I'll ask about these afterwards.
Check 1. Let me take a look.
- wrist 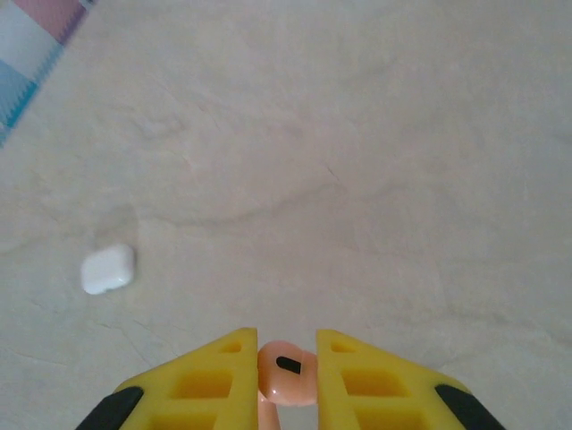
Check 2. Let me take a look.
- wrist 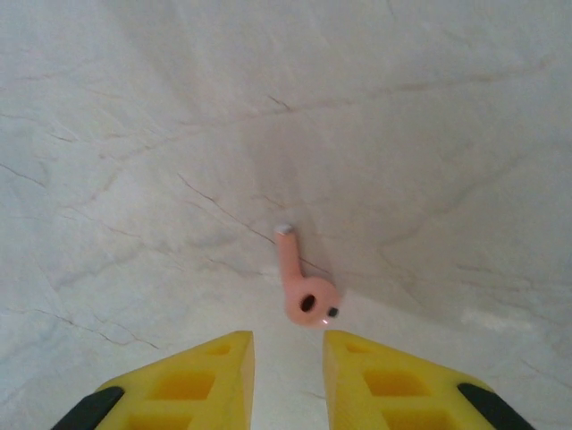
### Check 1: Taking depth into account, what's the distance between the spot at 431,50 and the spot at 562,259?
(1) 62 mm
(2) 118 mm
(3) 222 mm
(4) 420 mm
3

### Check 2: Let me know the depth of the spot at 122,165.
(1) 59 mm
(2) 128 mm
2

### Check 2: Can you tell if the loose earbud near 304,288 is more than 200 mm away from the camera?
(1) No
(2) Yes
1

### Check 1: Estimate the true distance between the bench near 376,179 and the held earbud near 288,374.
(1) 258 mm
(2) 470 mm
1

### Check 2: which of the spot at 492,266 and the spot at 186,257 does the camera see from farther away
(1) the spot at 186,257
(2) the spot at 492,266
1

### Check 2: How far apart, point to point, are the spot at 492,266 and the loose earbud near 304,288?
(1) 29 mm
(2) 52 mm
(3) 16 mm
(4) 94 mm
2

